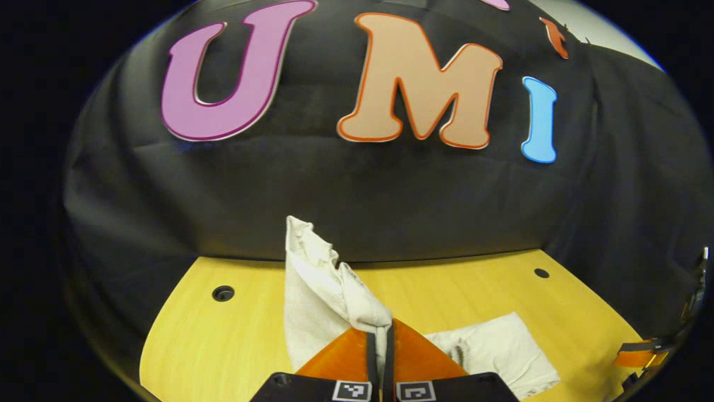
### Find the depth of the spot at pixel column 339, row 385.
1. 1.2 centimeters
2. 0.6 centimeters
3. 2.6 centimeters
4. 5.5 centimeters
4. 5.5 centimeters

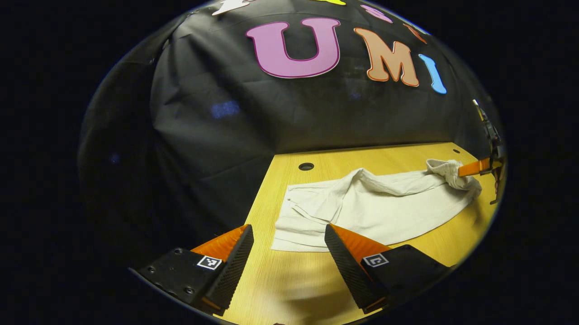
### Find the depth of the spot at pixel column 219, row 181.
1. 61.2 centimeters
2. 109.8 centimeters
1. 61.2 centimeters

